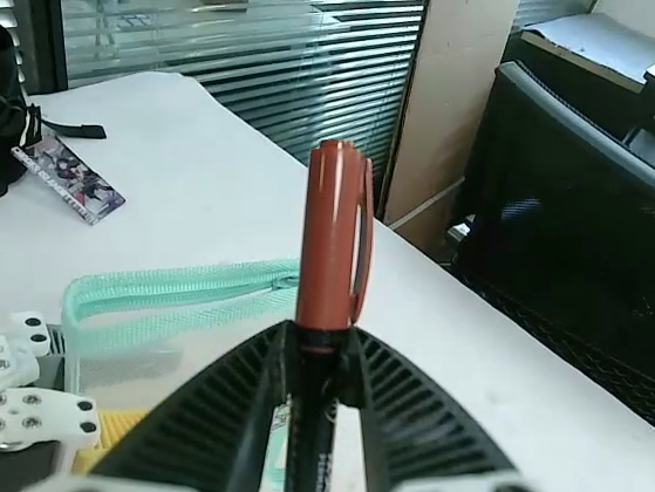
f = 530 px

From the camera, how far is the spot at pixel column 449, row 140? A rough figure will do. By my estimate, the spot at pixel column 449, row 140 is 52 in from the camera.
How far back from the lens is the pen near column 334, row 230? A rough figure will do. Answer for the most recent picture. Relative to the camera, the pen near column 334, row 230 sits at a depth of 5 in.
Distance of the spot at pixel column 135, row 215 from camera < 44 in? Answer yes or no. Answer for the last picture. yes
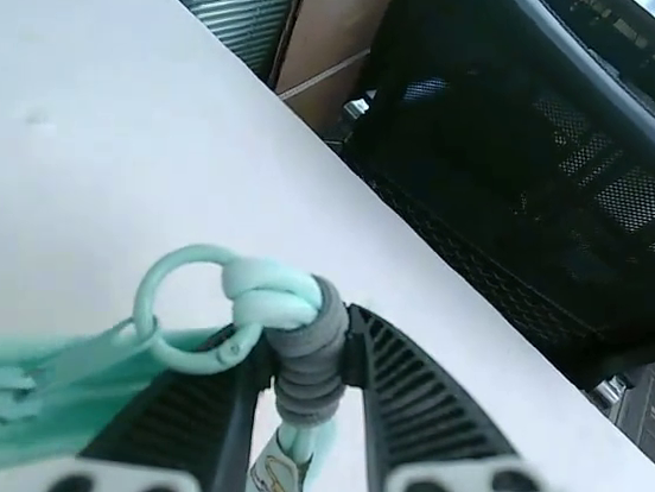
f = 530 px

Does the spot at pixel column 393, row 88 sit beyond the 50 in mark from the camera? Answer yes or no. no
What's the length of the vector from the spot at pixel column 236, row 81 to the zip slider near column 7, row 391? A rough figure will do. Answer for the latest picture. Measured point to point, the spot at pixel column 236, row 81 and the zip slider near column 7, row 391 are 16 in apart.
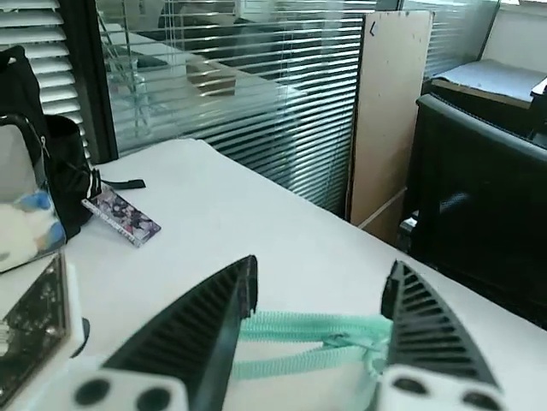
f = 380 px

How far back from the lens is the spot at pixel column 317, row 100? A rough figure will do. The estimated depth of the spot at pixel column 317, row 100 from the camera is 42 in.
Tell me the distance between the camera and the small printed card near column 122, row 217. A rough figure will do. Along the camera's viewing axis, the small printed card near column 122, row 217 is 21 in out.
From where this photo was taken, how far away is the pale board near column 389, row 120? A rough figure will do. The pale board near column 389, row 120 lies at roughly 47 in from the camera.
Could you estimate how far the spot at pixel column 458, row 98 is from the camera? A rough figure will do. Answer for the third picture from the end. The spot at pixel column 458, row 98 is at a depth of 49 in.
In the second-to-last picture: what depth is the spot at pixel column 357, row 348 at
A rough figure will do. By my estimate, the spot at pixel column 357, row 348 is 5 in from the camera.
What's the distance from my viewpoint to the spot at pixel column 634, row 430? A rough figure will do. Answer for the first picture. The distance from the camera to the spot at pixel column 634, row 430 is 18 in.
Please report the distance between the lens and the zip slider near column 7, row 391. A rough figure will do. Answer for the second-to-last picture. The camera is separated from the zip slider near column 7, row 391 by 5 in.
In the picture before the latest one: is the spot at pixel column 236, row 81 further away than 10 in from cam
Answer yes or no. yes
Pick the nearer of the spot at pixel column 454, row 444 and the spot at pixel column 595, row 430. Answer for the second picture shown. Of the spot at pixel column 454, row 444 and the spot at pixel column 595, row 430, nearest the camera position is the spot at pixel column 454, row 444.
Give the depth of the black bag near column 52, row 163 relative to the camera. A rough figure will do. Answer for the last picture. The camera is separated from the black bag near column 52, row 163 by 18 in.
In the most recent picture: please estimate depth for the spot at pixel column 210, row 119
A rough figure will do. The spot at pixel column 210, row 119 appears at a camera distance of 33 in.
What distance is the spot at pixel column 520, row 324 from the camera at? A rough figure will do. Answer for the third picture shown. The camera is separated from the spot at pixel column 520, row 324 by 18 in.
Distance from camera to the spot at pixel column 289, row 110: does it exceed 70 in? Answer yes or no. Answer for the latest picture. no
